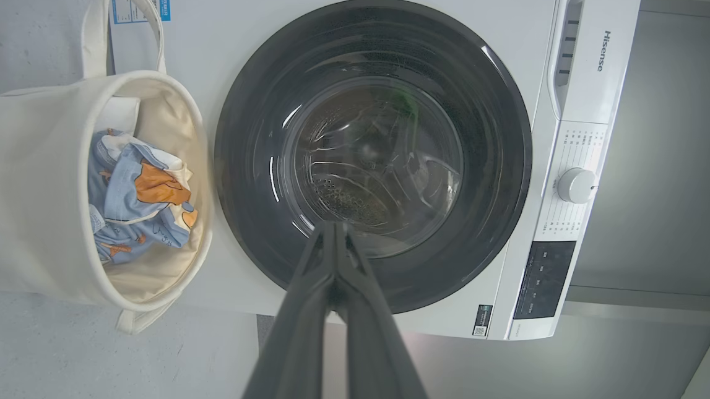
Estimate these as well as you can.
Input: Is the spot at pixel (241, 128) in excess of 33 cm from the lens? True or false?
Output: true
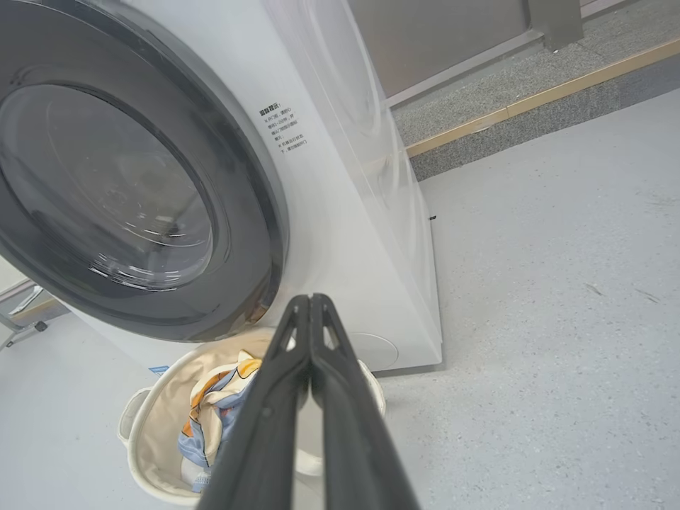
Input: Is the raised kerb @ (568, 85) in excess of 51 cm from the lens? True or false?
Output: true
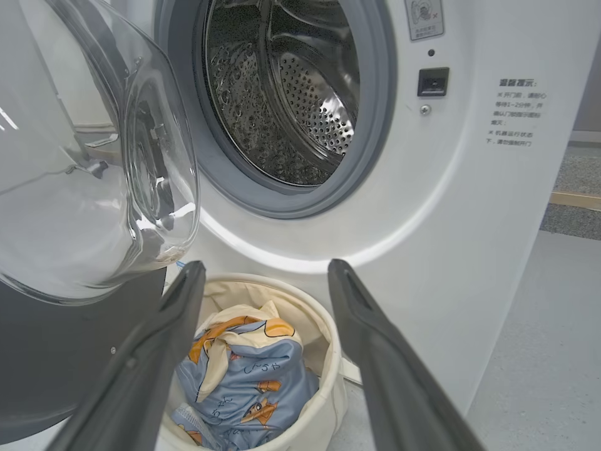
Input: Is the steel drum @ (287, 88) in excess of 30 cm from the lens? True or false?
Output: true
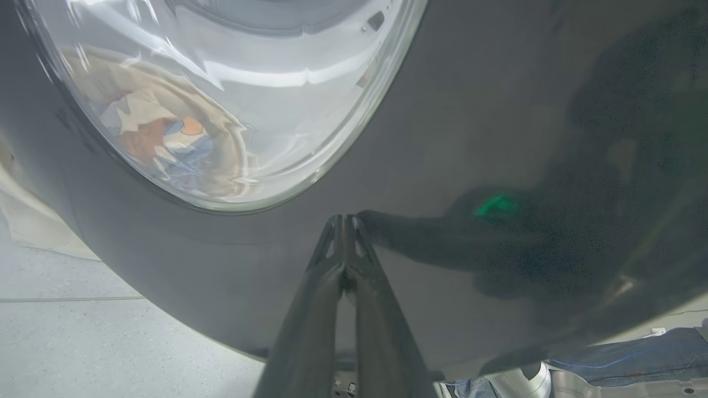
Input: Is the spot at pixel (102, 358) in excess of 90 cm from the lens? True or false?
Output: false
